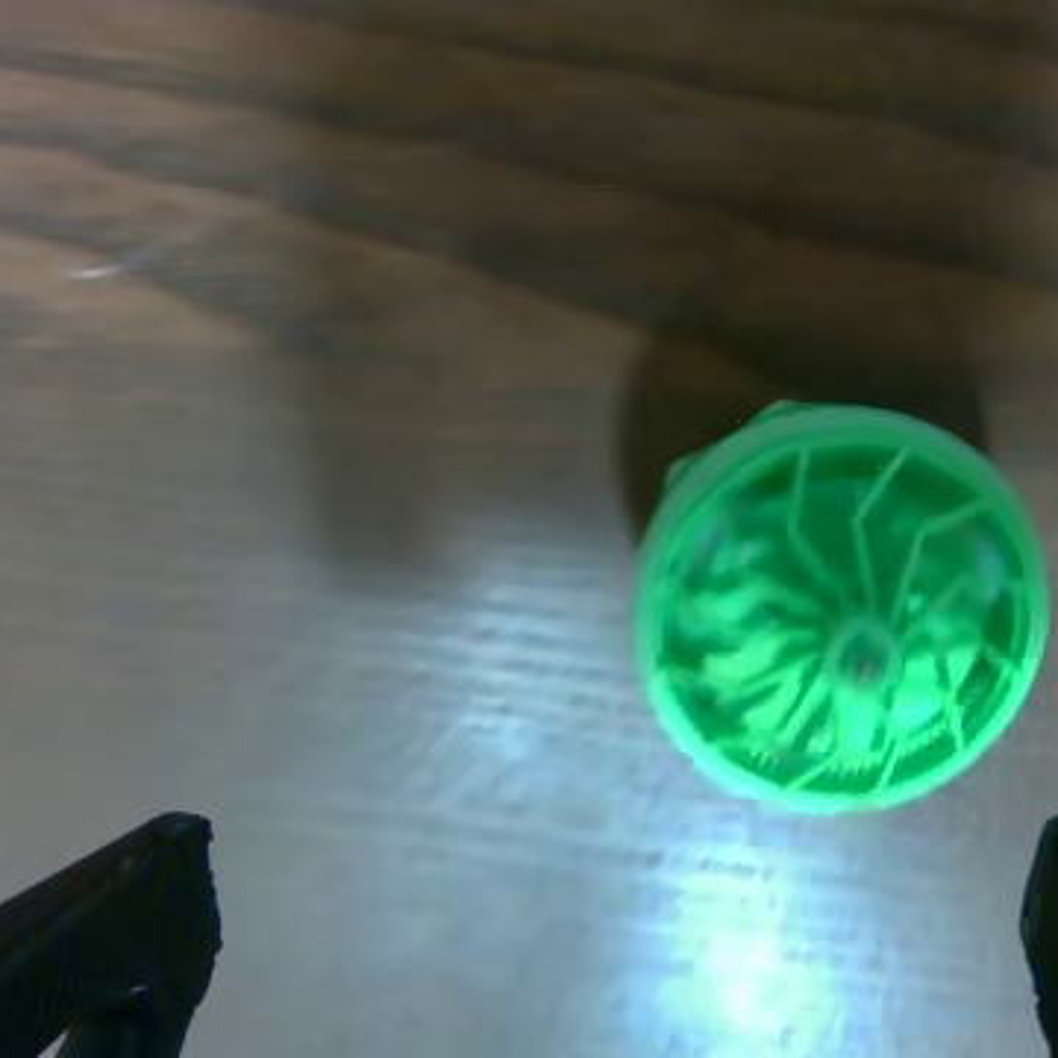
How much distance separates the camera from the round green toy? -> 110mm.
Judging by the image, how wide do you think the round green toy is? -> Around 50mm, I'd say.
